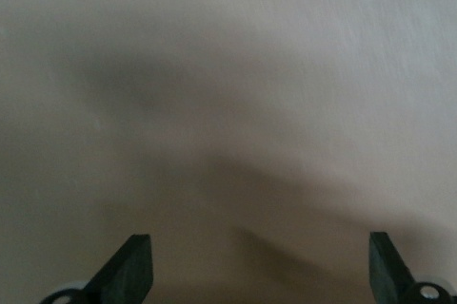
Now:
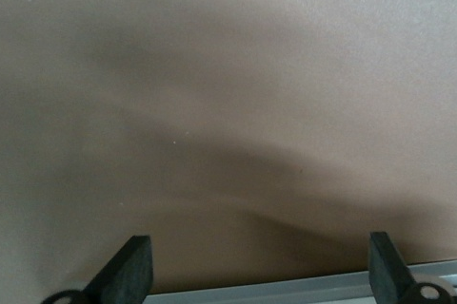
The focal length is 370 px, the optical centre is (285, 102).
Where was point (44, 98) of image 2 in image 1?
[74, 268]
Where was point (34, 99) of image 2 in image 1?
[65, 268]
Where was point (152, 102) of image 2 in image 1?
[172, 279]
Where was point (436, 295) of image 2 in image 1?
on the gripper
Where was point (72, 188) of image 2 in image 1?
out of view
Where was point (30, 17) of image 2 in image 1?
[76, 202]
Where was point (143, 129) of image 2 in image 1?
[159, 302]
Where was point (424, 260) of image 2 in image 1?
out of view
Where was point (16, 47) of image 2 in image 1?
[59, 224]
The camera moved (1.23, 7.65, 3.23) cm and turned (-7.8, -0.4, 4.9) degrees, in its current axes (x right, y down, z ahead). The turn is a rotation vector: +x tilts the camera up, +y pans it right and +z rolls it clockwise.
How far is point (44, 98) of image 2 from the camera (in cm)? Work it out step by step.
Match in image 1: (74, 268)
Lens distortion: small
Without the rotation = (74, 268) rotated by (7.8, 0.4, -4.9) degrees = (100, 226)
Disparity in y = 226 − 98 = 128 px
Pixels from centre = 226 − 102 = 124 px
Depth = (focal length × move down − pixels from centre × move ahead) ÷ disparity = (370 × 7.65 − 124 × 3.23) ÷ 128 = (2830.5 − 400.52) ÷ 128 = 2429.98 ÷ 128 = 19.0 cm
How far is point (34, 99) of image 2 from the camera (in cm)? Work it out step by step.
Match in image 1: (65, 268)
Lens distortion: small
Without the rotation = (65, 268) rotated by (7.8, 0.4, -4.9) degrees = (92, 227)
Disparity in y = 227 − 99 = 128 px
Pixels from centre = 227 − 102 = 125 px
Depth = (focal length × move down − pixels from centre × move ahead) ÷ disparity = (370 × 7.65 − 125 × 3.23) ÷ 128 = (2830.5 − 403.75) ÷ 128 = 2426.75 ÷ 128 = 19.0 cm
